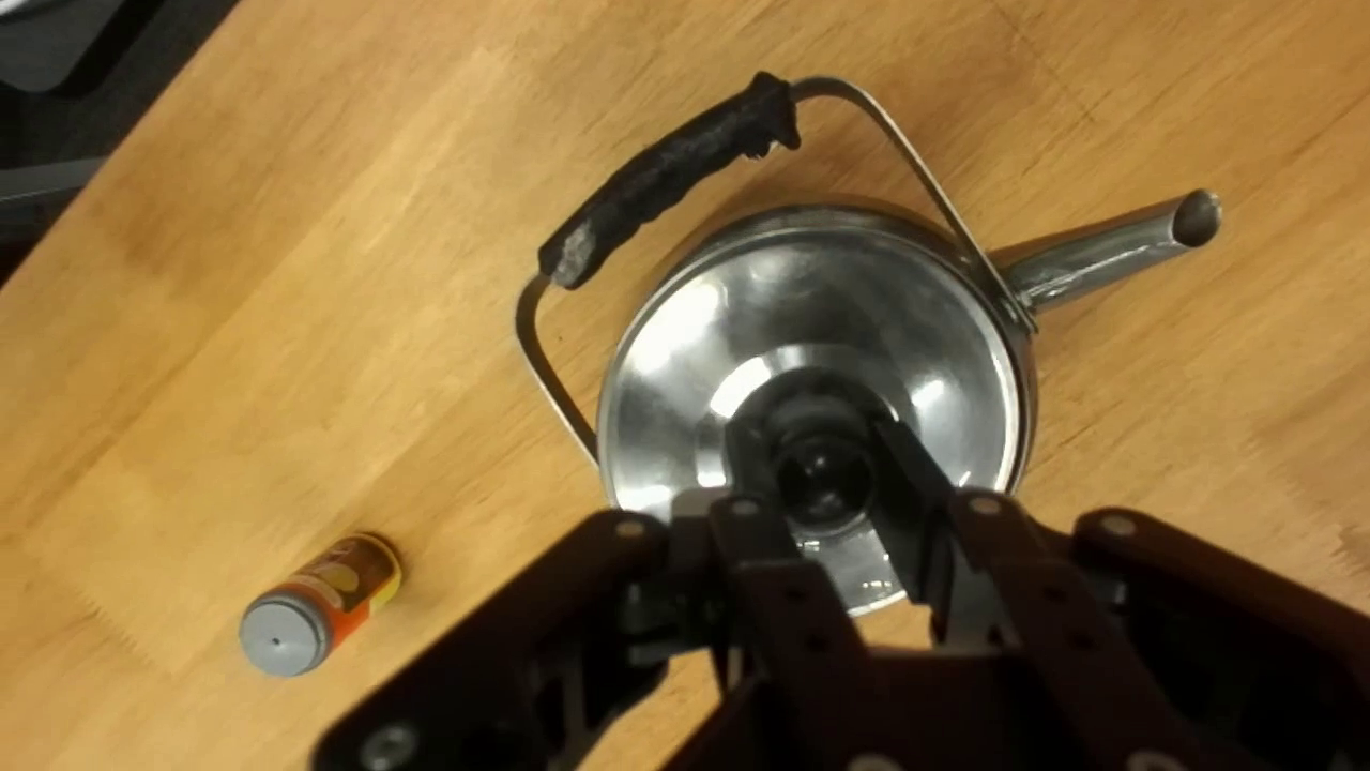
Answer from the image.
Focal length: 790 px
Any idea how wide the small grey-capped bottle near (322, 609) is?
0.027 m
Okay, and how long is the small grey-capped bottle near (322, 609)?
Probably 0.057 m.
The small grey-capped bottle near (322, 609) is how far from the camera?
Maybe 0.243 m.
